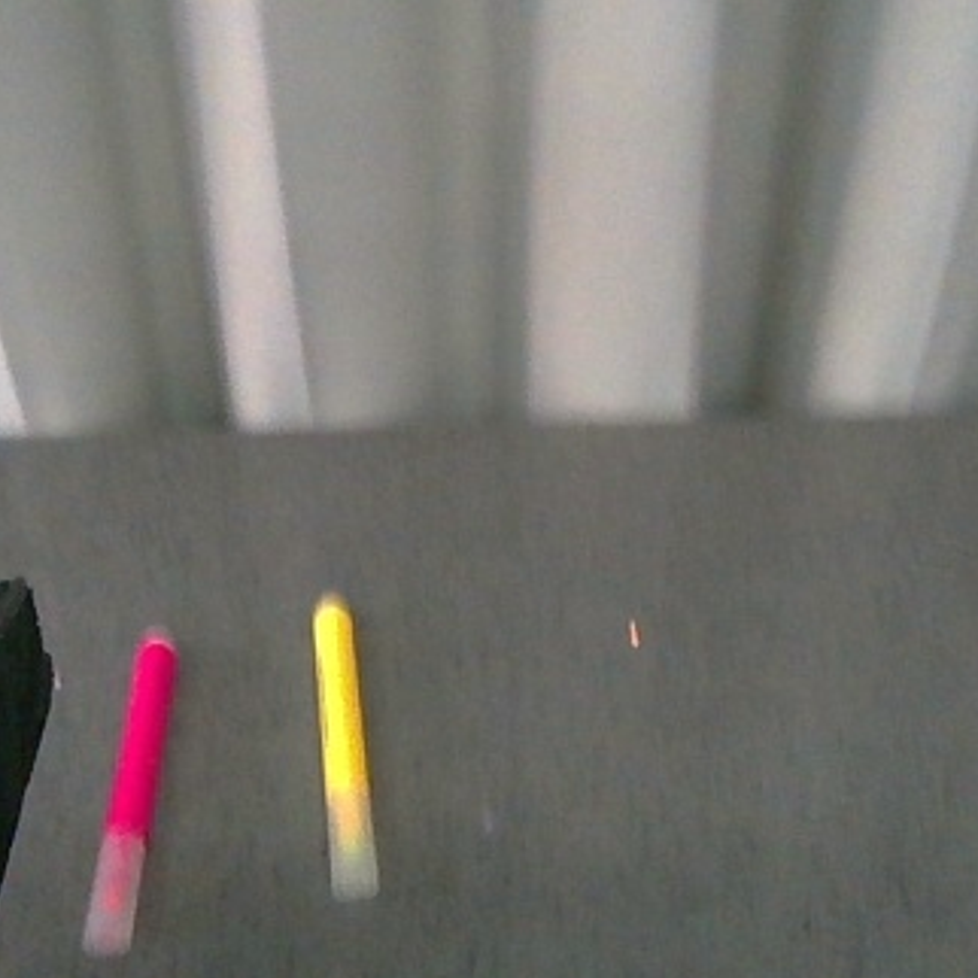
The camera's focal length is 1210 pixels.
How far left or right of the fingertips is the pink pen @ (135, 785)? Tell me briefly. Around 11.2 centimetres left.
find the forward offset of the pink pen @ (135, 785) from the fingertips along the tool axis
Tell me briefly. I'd say 22.0 centimetres.
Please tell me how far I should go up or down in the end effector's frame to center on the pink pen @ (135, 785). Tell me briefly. 28.1 centimetres down in the tool frame.
